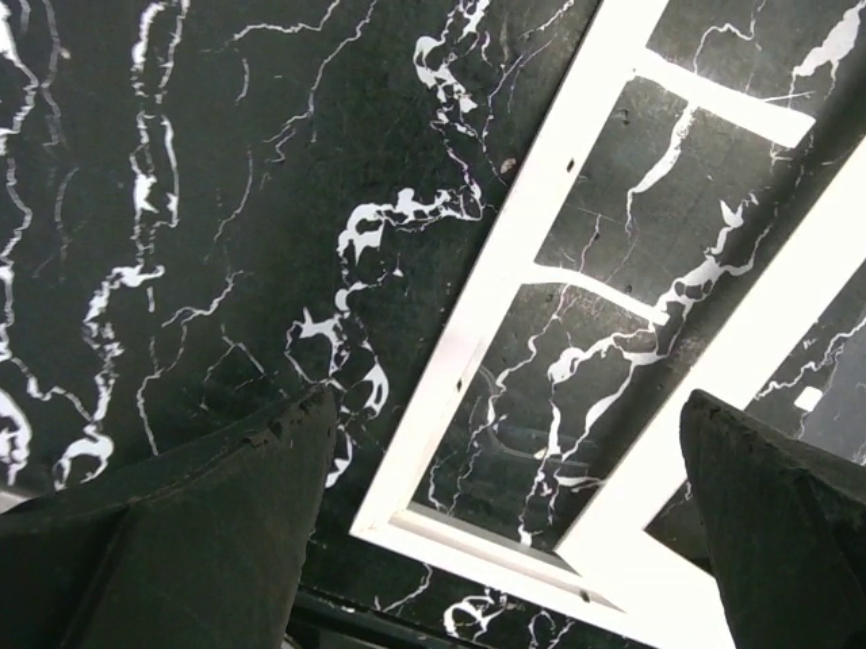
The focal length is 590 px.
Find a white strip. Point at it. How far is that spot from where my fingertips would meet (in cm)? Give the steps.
Where the fingertips would meet: pixel (506, 400), depth ≈ 14.9 cm
White strip: pixel (771, 121), depth ≈ 22.4 cm
Ahead = object depth − fingertip depth = 22.4 − 14.9 = 7.5 cm
Right of the fingertips ≈ 10.1 cm
Down from the fingertips ≈ -9.8 cm
Total distance = √(ahead² + right² + down²) = √(7.5² + 10.1² + (-9.8)²) = 15.9 cm
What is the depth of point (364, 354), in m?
0.267
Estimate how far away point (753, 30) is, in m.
0.212
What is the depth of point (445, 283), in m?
0.252
